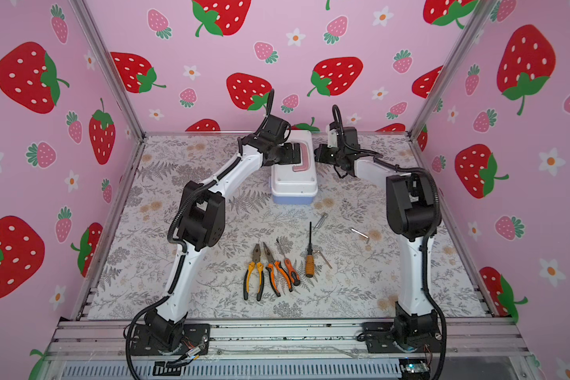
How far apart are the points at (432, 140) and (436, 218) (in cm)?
71.8
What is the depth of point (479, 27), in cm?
89.0
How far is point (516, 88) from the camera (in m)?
0.776
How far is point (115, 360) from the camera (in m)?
0.730
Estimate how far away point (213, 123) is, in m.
1.243
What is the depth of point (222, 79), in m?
1.088
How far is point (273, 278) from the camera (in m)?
0.848
